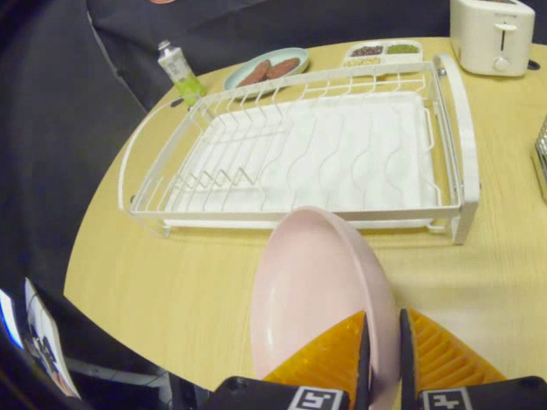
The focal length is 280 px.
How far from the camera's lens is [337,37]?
2.103ft

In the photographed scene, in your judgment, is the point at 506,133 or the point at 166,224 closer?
the point at 506,133

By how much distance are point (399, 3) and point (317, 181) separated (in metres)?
0.622

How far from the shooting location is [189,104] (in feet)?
2.125

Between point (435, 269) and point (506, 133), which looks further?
point (506, 133)

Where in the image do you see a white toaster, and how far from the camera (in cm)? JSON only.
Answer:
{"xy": [490, 32], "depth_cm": 24.8}

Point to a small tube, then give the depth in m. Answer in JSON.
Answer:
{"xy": [178, 71], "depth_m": 0.560}

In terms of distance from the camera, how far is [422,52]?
0.435m

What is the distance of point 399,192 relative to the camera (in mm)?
266

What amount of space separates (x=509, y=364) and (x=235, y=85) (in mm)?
733

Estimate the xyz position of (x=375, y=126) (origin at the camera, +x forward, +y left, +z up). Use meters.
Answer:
(0.336, -0.127, 0.120)

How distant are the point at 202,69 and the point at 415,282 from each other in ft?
3.171

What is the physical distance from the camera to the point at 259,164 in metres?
0.378

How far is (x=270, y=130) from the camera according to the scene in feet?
1.366

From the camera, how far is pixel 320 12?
23.09 inches

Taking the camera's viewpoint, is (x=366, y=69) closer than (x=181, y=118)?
Yes

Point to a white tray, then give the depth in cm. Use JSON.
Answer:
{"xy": [384, 51], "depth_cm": 48.0}

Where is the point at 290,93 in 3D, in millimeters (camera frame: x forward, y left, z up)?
(488, -17, 233)

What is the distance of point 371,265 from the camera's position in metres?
0.127

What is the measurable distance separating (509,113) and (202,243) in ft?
1.515
